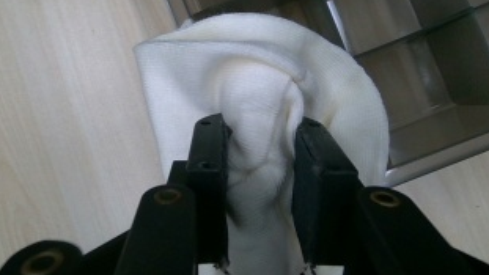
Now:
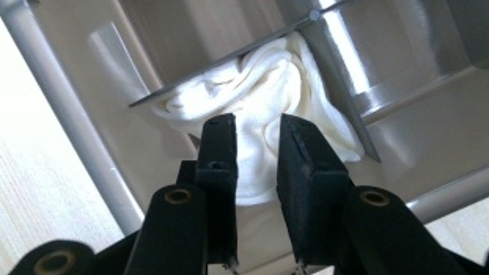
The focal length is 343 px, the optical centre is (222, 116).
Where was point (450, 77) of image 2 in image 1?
[438, 109]
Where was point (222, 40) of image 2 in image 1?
hidden
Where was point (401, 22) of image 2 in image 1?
[403, 71]
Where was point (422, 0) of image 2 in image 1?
[417, 57]
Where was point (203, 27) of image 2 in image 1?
hidden
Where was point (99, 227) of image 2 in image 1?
hidden
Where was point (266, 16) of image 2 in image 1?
hidden
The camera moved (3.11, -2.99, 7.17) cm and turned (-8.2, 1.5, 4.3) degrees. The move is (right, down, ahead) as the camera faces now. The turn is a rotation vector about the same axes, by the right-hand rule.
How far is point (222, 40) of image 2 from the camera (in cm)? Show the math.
Same point in image 1: hidden, so can't triangulate
Estimated depth ≈ 16.9 cm
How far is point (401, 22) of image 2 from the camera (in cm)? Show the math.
Same point in image 1: (403, 71)
Lens distortion: small
Corrected for the turn = (403, 71) rotated by (8.2, -1.5, -4.3) degrees = (392, 7)
Parallax in y = 7 - 22 = -15 px
Pixels from centre = 7 - 116 = -109 px
Depth = (focal length × move down - pixels from centre × move ahead) / parallax = (343 × (-2.99) - (-109) × 7.17) / (-15) = (-1025.57 - (-781.53)) / (-15) = -244.04 / (-15) = 16.3 cm
